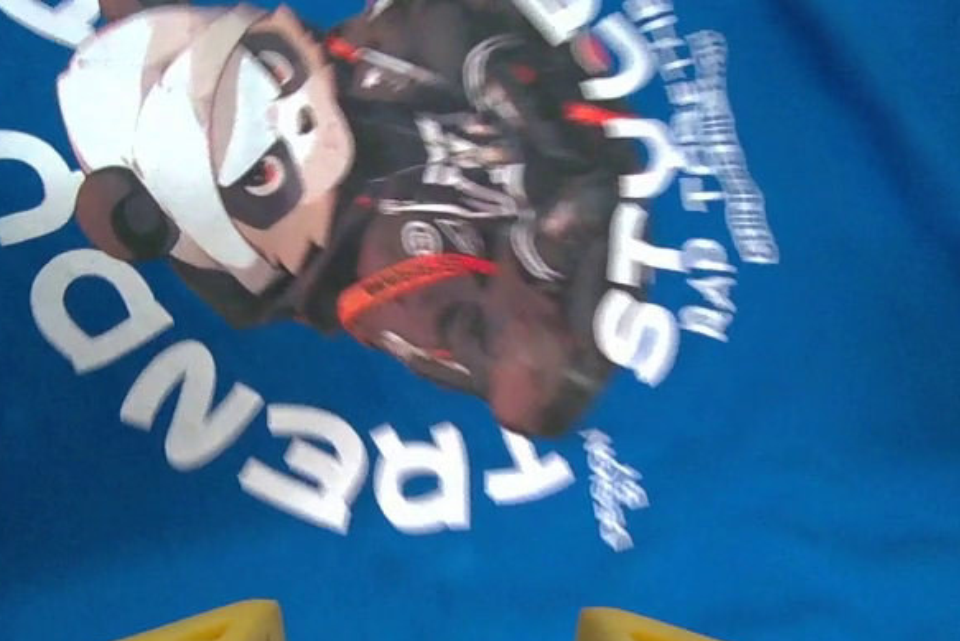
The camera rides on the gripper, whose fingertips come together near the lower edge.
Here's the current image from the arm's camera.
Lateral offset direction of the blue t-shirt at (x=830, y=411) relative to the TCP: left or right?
Right

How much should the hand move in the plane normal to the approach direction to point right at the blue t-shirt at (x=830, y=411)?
Right: 15.2 centimetres, down: 3.8 centimetres

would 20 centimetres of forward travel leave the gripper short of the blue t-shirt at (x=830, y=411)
No

